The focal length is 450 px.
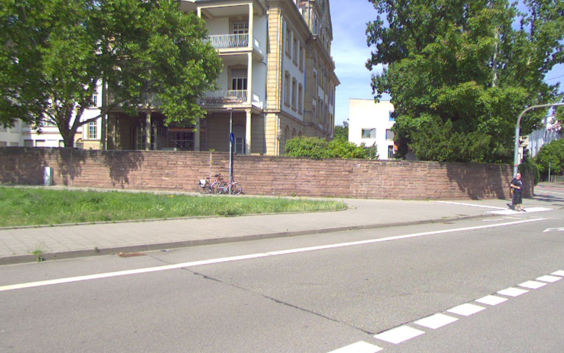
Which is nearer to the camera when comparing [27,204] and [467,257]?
[467,257]

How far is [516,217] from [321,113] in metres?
38.6

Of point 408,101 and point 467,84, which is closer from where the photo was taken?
point 467,84

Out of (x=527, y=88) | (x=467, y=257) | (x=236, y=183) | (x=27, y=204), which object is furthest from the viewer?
(x=527, y=88)

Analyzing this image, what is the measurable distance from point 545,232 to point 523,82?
20.1 meters

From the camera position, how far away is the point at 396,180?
1044 inches

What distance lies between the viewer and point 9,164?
2858cm

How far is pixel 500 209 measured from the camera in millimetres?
22532

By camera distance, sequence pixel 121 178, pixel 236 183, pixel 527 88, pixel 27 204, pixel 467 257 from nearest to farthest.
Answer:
pixel 467 257 → pixel 27 204 → pixel 236 183 → pixel 121 178 → pixel 527 88

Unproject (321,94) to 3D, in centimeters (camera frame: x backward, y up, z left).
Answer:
(-5553, 970, -489)

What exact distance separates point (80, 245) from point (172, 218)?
4.17m

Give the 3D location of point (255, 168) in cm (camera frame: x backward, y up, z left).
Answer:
(-2516, 46, 153)

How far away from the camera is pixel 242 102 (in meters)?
38.1

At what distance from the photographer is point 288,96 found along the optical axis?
41.2 meters

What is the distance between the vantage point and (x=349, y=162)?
25.7 meters

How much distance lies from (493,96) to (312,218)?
666 inches

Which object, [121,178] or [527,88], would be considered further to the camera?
[527,88]

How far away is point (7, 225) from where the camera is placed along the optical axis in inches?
391

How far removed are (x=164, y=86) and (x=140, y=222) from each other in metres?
15.6

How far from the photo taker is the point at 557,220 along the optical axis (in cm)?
1732

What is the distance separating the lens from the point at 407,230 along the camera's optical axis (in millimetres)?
13106

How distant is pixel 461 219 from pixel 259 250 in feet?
34.9

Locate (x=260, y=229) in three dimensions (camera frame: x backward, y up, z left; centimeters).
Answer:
(-1148, -131, 56)
